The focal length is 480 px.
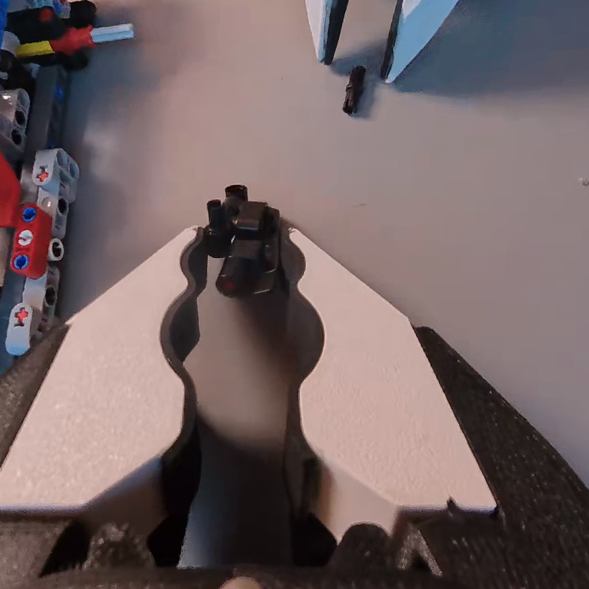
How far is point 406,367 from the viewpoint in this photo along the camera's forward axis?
8.9cm

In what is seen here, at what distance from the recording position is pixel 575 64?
0.163m

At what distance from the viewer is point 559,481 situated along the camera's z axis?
7.3cm

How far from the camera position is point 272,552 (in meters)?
0.134

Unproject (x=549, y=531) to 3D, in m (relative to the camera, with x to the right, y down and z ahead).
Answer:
(0.032, 0.030, 0.066)

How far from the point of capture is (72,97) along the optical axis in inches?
7.11

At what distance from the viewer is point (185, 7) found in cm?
18.7

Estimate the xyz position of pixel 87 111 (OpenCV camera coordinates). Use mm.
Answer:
(-82, -72, 178)

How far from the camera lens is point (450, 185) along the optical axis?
0.515 feet

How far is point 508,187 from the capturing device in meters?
0.155

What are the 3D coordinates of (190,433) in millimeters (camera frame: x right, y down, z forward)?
(-16, 21, 73)

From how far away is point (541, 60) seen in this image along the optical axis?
6.50 inches
